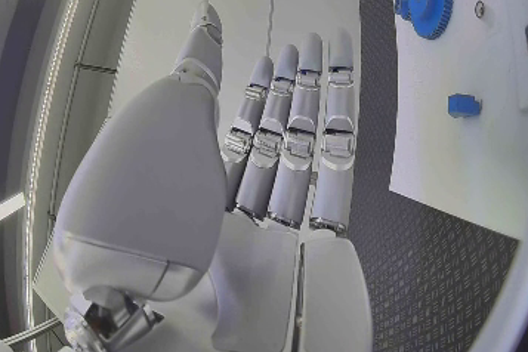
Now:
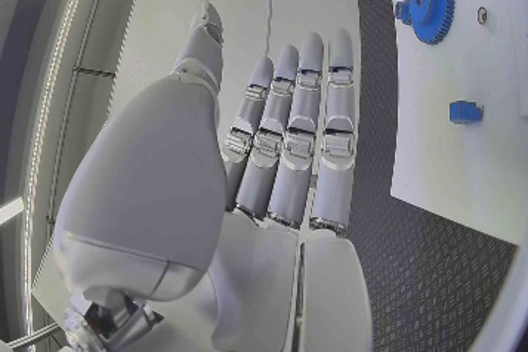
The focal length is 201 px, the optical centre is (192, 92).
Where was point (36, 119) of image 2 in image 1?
[37, 114]
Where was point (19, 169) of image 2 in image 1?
[21, 164]
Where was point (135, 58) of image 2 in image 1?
[136, 54]
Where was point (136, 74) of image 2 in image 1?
[137, 70]
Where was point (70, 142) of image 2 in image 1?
[71, 138]
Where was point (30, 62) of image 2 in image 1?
[31, 58]
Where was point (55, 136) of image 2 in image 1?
[56, 132]
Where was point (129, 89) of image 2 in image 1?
[130, 87]
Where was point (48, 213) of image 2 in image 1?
[49, 208]
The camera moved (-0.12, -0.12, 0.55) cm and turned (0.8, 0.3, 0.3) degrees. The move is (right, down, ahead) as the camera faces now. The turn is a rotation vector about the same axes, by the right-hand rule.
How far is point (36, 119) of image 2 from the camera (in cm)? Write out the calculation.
In image 1: (37, 114)
Lens distortion: too large to triangulate
Depth ≈ 136.5 cm
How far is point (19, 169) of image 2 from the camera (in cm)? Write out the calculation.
In image 1: (21, 164)
Lens distortion: too large to triangulate
Depth ≈ 137.1 cm
